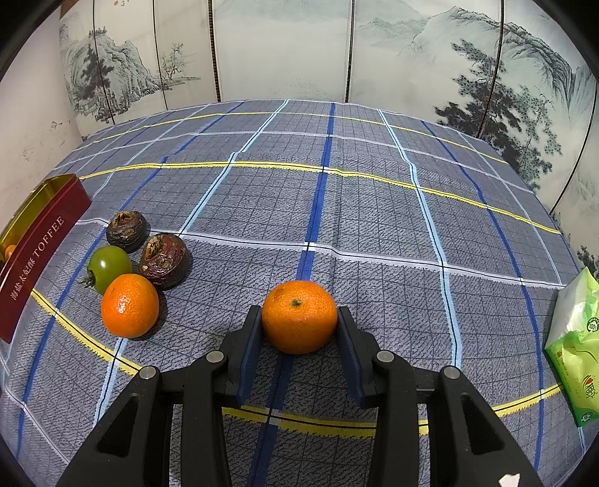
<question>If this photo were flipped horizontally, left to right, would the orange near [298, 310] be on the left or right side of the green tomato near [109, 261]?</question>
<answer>left</answer>
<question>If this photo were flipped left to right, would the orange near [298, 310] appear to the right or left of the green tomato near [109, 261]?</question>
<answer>left</answer>
